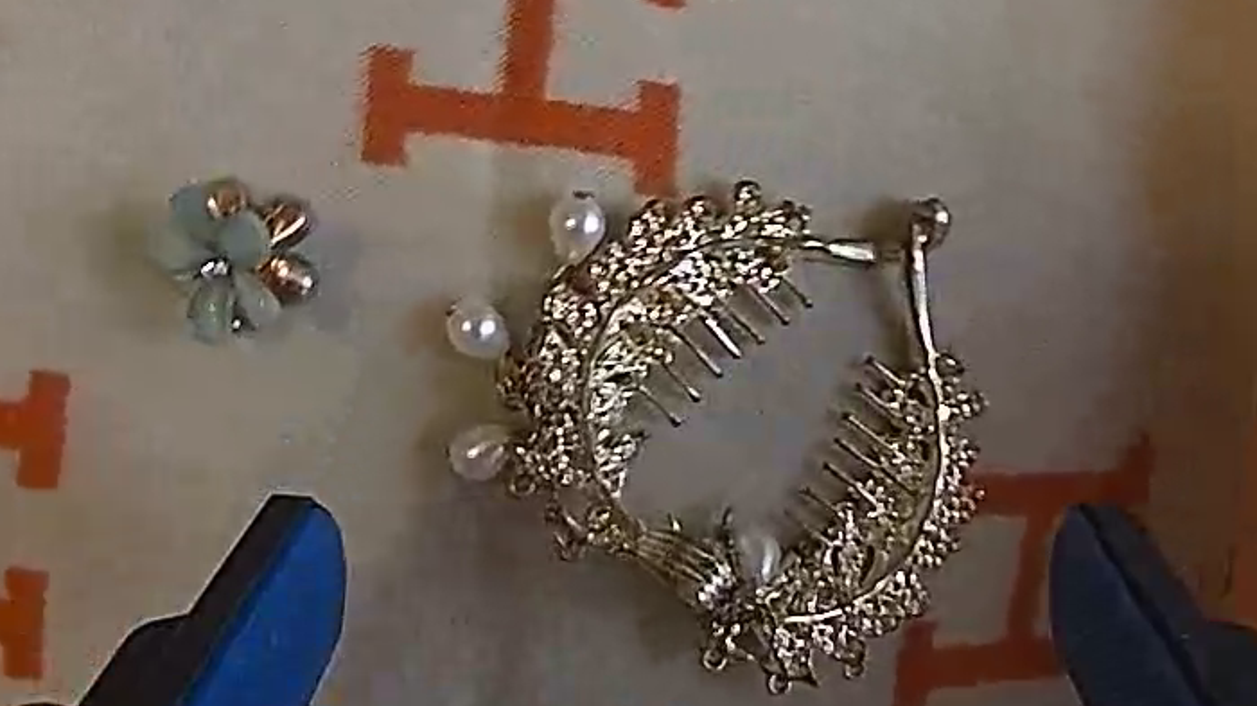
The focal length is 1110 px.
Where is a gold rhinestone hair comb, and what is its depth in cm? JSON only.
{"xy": [665, 300], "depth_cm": 15.7}
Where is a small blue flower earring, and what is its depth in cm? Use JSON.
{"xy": [225, 245], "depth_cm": 13.9}
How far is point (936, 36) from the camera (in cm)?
17.4
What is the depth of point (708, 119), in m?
0.162
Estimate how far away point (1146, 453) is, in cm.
17.8
